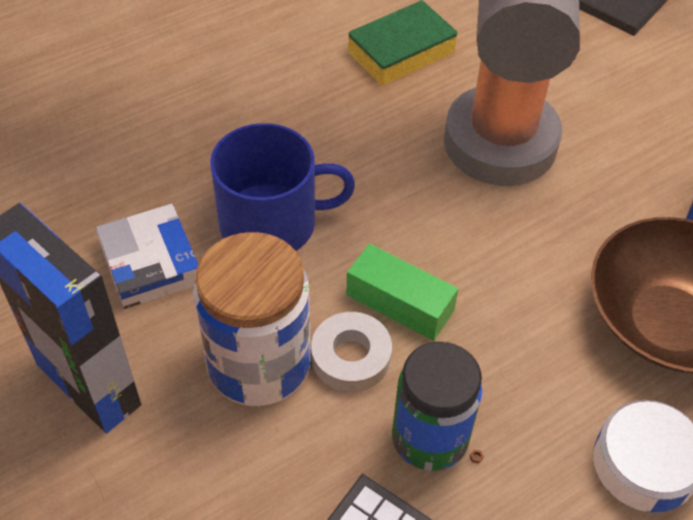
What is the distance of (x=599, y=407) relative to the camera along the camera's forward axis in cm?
81.9

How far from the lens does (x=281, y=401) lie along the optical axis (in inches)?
32.15

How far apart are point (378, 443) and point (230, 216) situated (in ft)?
0.786

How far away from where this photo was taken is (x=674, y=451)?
75.7 cm

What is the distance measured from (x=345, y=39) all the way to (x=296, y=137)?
9.74 inches

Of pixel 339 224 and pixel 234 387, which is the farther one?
pixel 339 224

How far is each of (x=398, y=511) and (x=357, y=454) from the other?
0.065 metres

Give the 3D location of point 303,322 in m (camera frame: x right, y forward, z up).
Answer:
(-0.033, 0.754, -0.048)

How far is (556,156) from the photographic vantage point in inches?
38.96

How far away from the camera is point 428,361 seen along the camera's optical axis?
0.722 metres

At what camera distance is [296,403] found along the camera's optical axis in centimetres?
81.6

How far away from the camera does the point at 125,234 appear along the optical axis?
34.88 inches

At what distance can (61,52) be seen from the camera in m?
1.066

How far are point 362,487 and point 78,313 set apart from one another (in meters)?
0.255

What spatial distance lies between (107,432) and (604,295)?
0.440 meters

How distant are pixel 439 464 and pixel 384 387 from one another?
0.295ft

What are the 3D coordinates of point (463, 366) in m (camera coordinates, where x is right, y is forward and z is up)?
(0.086, 0.720, -0.079)

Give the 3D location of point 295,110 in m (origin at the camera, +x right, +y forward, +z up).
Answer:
(-0.053, 1.020, 0.155)

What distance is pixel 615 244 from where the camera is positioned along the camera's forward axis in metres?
0.873
